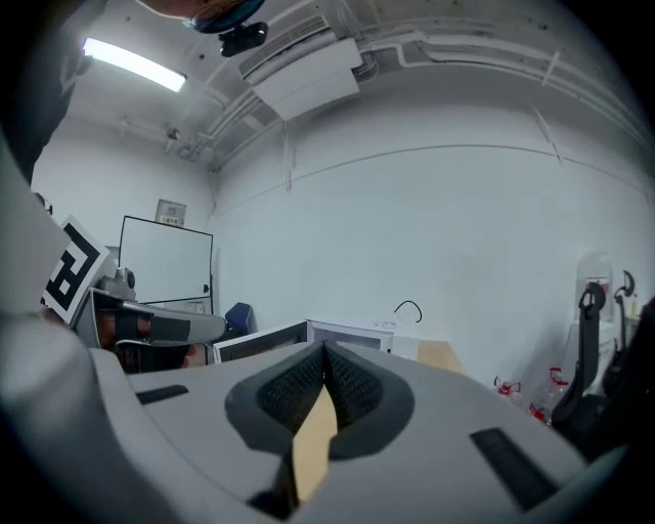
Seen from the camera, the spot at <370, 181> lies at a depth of 1.05 metres.
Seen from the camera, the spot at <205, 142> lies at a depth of 1.52 metres.
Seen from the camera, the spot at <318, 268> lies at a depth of 1.20 metres.
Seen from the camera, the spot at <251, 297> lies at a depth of 1.56 metres.
